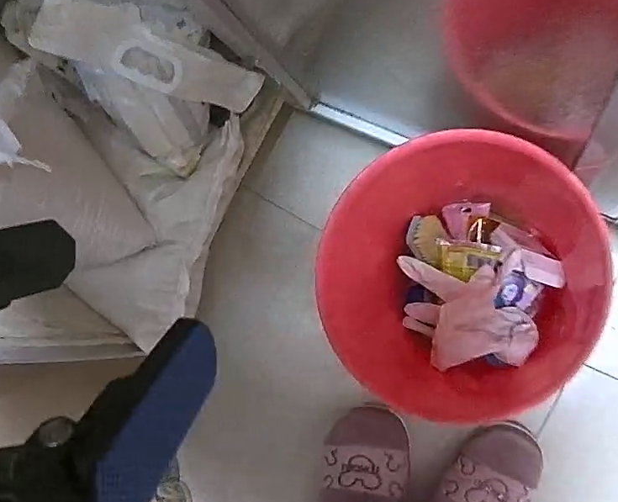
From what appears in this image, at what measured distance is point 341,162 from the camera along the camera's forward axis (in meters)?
0.561

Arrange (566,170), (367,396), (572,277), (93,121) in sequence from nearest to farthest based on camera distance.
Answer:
(566,170) → (572,277) → (93,121) → (367,396)

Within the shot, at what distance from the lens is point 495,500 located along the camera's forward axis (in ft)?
1.512

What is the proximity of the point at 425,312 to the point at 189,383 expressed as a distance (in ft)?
1.186

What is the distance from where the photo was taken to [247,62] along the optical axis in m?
0.439

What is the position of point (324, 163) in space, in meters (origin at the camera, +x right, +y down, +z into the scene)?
(0.017, -0.097, 0.568)

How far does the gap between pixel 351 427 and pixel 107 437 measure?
48.3 cm

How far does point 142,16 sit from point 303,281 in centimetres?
32.4

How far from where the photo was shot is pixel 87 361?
1.585 ft

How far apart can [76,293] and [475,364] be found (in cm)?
39.2

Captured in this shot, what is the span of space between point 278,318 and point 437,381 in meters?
0.221

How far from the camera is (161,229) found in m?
0.482

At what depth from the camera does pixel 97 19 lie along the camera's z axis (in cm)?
34.9

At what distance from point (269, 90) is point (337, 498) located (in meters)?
0.430

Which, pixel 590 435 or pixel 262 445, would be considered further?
pixel 262 445

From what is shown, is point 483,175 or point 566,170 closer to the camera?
point 566,170

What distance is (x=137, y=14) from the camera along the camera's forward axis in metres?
0.364

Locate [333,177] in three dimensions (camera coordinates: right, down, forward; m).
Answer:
(0.027, -0.080, 0.564)

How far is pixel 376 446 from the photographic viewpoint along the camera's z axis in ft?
1.682

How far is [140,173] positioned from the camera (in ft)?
1.558

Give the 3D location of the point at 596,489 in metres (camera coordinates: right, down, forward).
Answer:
(0.282, 0.270, 0.444)

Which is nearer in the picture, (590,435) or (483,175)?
(483,175)

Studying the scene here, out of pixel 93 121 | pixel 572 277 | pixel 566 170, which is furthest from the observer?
pixel 93 121
